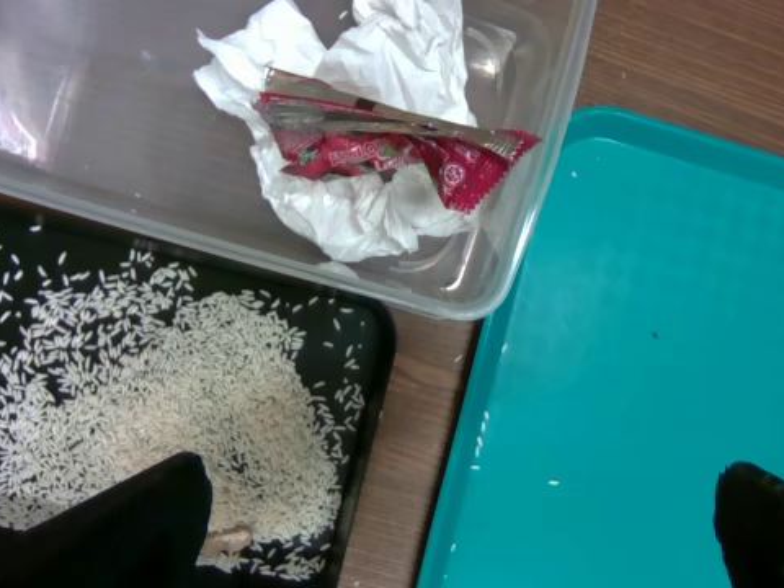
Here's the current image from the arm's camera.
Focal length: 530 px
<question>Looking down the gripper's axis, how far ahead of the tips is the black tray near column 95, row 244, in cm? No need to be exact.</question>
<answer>21 cm ahead.</answer>
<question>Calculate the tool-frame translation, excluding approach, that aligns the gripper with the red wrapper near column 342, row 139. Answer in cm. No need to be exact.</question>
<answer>Go 6 cm left and 3 cm up.</answer>
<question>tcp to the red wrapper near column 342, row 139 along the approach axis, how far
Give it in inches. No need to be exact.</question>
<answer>Roughly 8 in.</answer>
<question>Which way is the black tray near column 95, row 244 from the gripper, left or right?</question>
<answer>Going by the photo, left.</answer>
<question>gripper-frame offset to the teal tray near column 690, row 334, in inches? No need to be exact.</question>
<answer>In the end effector's own frame, reaching the teal tray near column 690, row 334 takes a move of 6 in right, 4 in down and 9 in forward.</answer>
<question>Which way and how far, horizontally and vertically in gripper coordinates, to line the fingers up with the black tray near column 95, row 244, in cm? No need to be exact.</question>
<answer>The gripper should go 21 cm left and 3 cm down.</answer>
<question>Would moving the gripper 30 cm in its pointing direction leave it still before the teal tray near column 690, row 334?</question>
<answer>No.</answer>
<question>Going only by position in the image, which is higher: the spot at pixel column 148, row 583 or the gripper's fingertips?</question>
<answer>In the image, the gripper's fingertips appear higher than the spot at pixel column 148, row 583.</answer>
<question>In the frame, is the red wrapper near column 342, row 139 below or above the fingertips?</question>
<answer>In the frame, the red wrapper near column 342, row 139 is above the fingertips.</answer>
